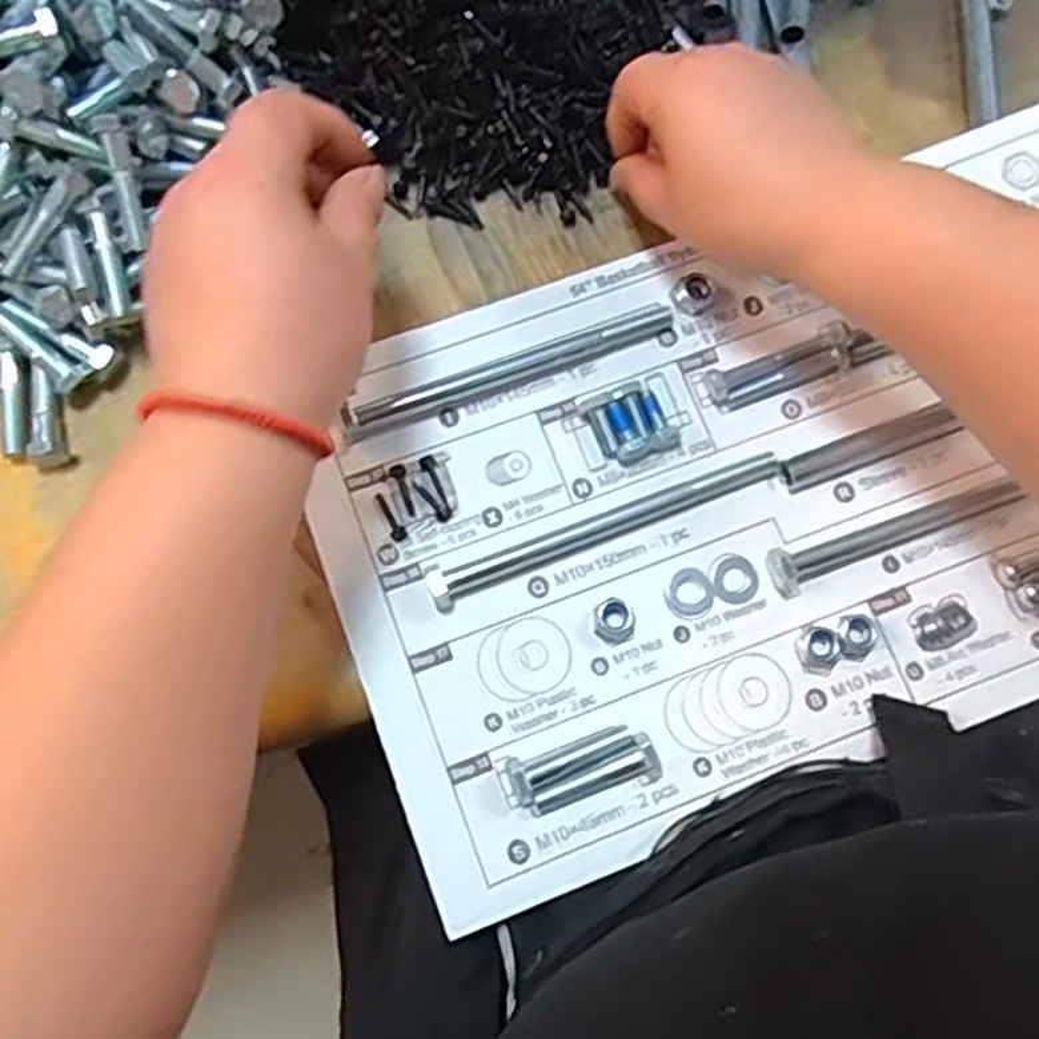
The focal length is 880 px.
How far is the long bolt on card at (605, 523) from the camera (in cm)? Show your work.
Endpoints: (429, 595), (782, 468)
Actual size ≈ 15.5 cm
Apparent size = √((782 - 429)² + (595 - 468)²) = 375 px
Depth = focal length × actual size / apparent size = 880 × 15.5 / 375 = 36.4 cm
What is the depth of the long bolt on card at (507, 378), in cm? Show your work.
Endpoints: (342, 427), (673, 317)
Actual size ≈ 14.9 cm
Apparent size = √((673 - 342)² + (427 - 317)²) = 349 px
Depth = focal length × actual size / apparent size = 880 × 14.9 / 349 = 37.6 cm
